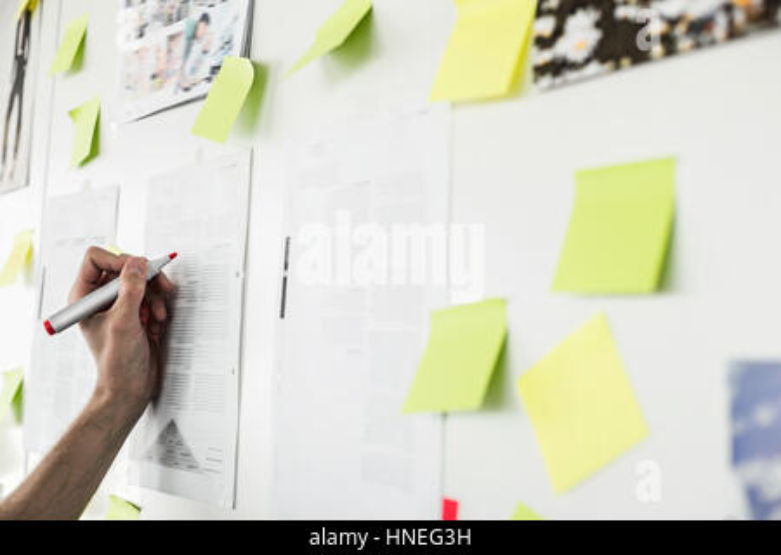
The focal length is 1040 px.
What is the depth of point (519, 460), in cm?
64.7
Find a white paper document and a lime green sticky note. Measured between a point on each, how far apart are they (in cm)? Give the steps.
White paper document: at (358, 323), depth: about 72.8 cm
Lime green sticky note: at (582, 404), depth: about 62.7 cm
Gap across the image: about 14.5 cm
Depth gap = 72.8 - 62.7 = 10.1 cm
Distance = sqrt(gap across the image^2 + depth gap^2) = sqrt(14.5^2 + 10.1^2) = 17.7 cm
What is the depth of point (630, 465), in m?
0.610
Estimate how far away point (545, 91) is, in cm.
65.0
